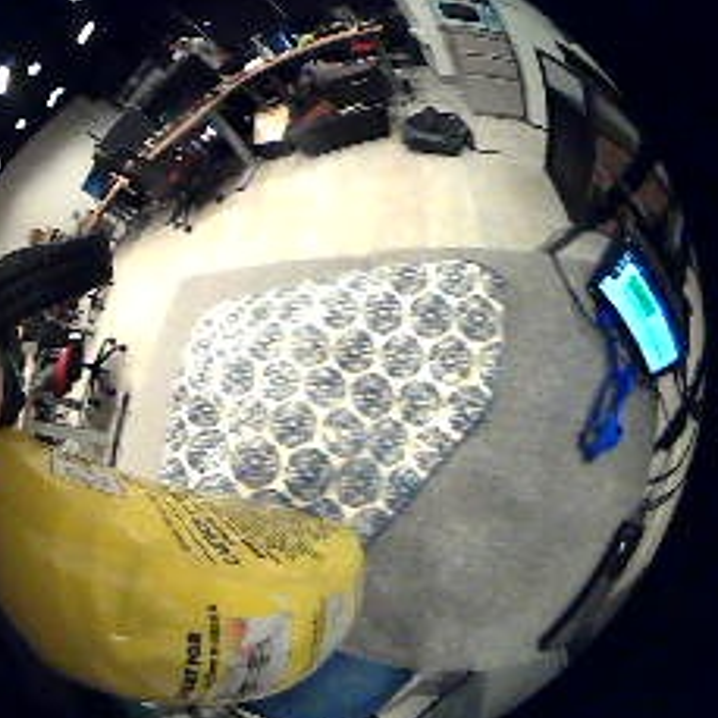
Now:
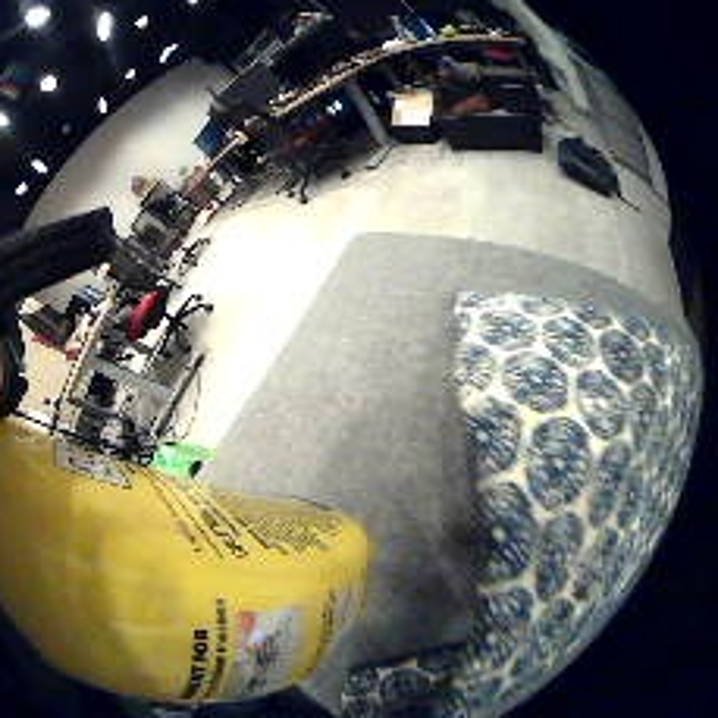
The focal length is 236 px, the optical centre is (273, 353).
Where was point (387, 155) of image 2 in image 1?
[253, 173]
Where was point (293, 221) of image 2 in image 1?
[181, 250]
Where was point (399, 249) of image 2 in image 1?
[197, 287]
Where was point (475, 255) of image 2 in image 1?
[227, 282]
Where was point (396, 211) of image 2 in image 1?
[261, 226]
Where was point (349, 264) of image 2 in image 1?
[176, 303]
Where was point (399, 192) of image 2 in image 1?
[263, 208]
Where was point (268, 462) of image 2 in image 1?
[149, 428]
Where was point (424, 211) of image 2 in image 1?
[283, 221]
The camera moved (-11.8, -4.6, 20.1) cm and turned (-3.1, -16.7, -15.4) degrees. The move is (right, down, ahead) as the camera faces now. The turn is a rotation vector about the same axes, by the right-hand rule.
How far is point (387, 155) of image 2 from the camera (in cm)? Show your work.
In image 1: (253, 173)
Lens distortion: too large to triangulate
Depth by eye: about 127.0 cm
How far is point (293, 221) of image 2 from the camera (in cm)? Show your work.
In image 1: (181, 250)
Lens distortion: too large to triangulate
Depth by eye: about 170.2 cm
